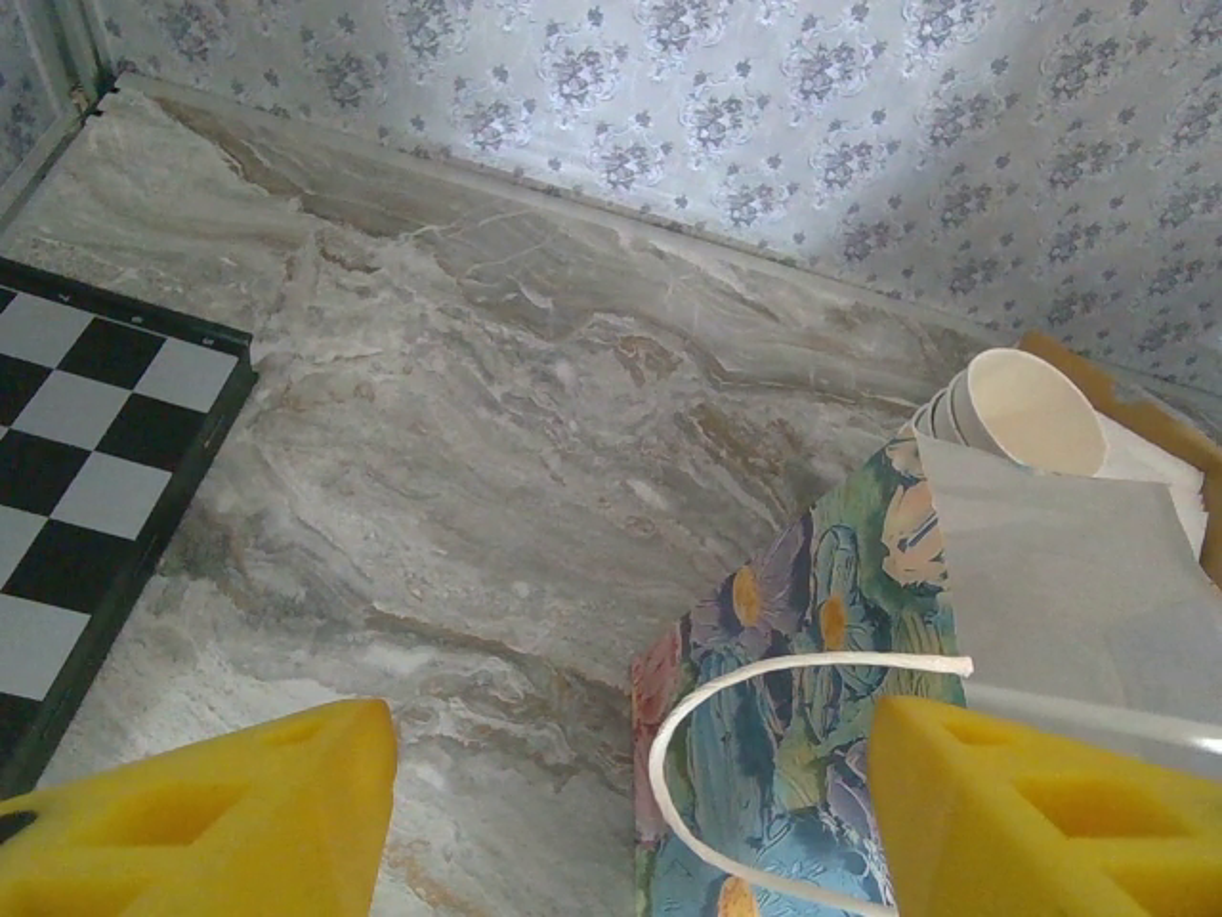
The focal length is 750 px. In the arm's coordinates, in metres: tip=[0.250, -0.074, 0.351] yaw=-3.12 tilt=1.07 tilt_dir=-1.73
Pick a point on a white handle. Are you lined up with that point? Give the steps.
White handle: pixel (927, 663)
Going straight down, the gripper lands at: (411, 900)
Gap right in the picture ≈ 0.100 m
Gap up in the picture ≈ 0.040 m
Picture right, in the arm's axes = (cos(yaw), sin(yaw)) = (cos(-3.12), sin(-3.12)) = (-1.000, -0.022)
Picture up, in the arm's axes = (-sin(yaw), cos(yaw)) = (0.022, -1.000)
Move = gap right × picture right + gap up × picture up = 0.100 × (-1.000, -0.022) + 0.040 × (0.022, -1.000) = (-0.099, -0.042) m
Goal = tip + move = (0.250, -0.074) + (-0.099, -0.042) = (0.151, -0.116) m
Length of the move = √((-0.099)² + (-0.042)²) = 0.108 m
Lined up (within 0.02 m)? 0.108 ≥ 0.02, so no
